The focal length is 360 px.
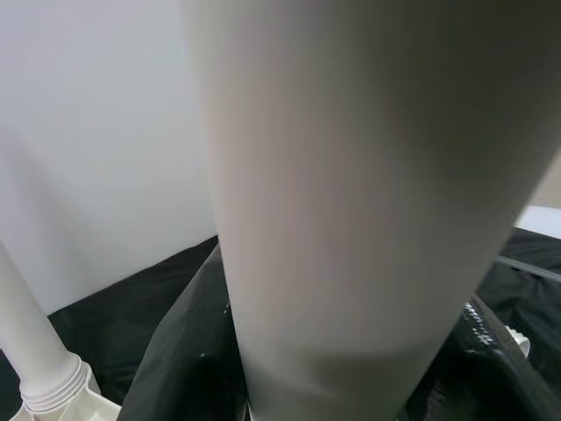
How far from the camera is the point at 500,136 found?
44 millimetres

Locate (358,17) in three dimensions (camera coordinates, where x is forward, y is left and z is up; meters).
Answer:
(0.040, -0.008, 0.022)

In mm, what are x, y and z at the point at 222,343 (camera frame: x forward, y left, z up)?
(58, 10, -22)

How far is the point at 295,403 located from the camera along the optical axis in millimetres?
61

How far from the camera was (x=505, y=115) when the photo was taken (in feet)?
0.139

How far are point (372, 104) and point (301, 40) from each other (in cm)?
1.1

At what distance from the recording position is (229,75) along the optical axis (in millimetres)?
46

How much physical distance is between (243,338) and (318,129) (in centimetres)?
3.7

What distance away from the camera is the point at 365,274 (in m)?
0.056

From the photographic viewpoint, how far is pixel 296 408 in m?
0.061

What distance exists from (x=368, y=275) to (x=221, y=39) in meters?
0.040

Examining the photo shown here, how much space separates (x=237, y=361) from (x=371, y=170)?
1.58 inches

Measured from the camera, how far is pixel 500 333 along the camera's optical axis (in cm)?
6.4

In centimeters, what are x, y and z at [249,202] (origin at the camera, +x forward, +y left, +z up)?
(5.5, 0.5, 0.1)

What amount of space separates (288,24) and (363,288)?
3.9cm

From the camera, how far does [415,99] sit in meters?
0.042

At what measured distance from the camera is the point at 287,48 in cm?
4.2

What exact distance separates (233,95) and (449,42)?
2.7 centimetres
